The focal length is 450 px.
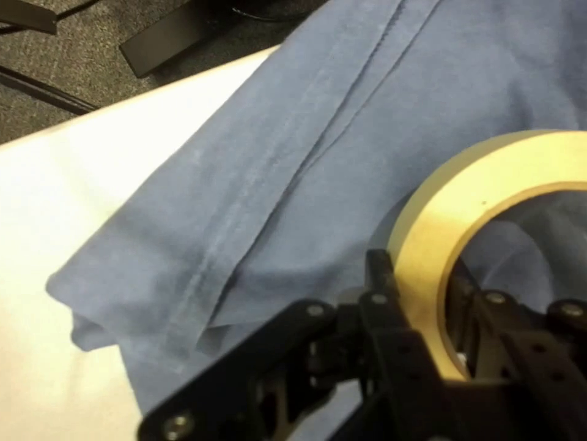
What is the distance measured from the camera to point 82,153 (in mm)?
242

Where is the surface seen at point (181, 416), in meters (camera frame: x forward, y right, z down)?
(0.086, -0.021, 0.037)

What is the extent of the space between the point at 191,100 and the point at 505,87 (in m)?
0.149

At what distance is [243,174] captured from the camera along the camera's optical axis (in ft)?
0.709

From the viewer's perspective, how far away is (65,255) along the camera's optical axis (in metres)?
0.259

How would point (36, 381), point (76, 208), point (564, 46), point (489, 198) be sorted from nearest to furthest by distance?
point (489, 198), point (564, 46), point (76, 208), point (36, 381)

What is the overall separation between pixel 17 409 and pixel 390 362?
29.0cm

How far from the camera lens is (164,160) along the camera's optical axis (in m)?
0.225

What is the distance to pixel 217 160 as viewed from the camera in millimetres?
216

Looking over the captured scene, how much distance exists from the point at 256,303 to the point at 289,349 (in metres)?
0.134

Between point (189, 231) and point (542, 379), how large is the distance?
0.567 ft

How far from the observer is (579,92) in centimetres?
19.1

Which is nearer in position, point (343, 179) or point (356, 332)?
point (356, 332)

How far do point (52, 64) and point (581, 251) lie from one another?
3.695ft

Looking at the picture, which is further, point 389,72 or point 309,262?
point 309,262

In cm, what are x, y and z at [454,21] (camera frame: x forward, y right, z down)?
(19.4, 7.1, -8.8)

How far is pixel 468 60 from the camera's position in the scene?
0.641 ft

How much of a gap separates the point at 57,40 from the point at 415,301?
1.113 m

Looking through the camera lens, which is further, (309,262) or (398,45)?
(309,262)

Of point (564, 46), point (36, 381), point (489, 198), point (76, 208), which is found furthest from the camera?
point (36, 381)

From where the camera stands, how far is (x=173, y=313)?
0.225 metres

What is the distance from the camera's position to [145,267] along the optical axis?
224mm

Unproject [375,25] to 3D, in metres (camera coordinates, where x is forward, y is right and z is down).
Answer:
(0.196, 0.036, -0.086)
